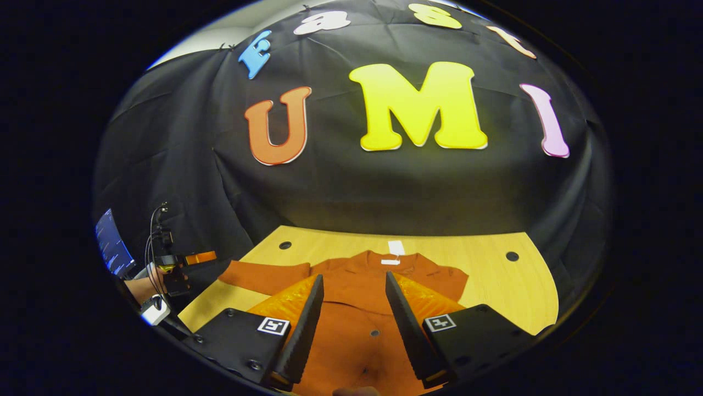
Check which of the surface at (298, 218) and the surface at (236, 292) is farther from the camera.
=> The surface at (298, 218)
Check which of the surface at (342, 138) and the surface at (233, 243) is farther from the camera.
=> The surface at (233, 243)
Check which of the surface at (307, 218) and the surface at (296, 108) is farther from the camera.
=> The surface at (307, 218)
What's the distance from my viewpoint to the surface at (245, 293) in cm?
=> 41.5 centimetres
